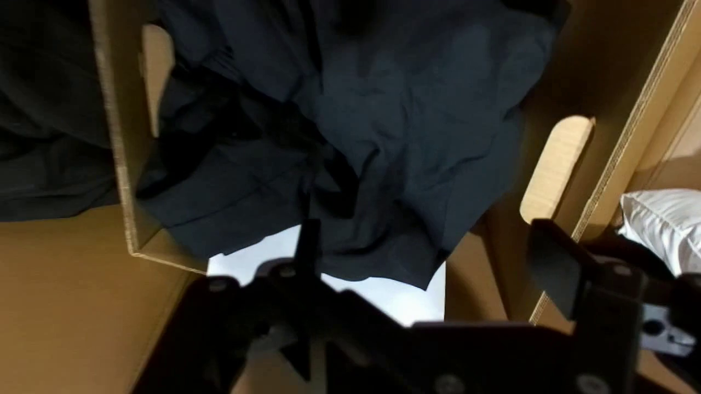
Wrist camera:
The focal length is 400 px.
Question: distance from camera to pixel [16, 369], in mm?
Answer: 348 millimetres

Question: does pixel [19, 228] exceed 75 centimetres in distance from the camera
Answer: no

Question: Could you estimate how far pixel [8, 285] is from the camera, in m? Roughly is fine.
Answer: 0.40 metres

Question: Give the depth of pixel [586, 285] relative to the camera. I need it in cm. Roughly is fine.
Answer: 13 centimetres

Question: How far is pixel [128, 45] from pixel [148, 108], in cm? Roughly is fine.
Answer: 7 centimetres

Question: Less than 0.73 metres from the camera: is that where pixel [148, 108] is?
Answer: yes

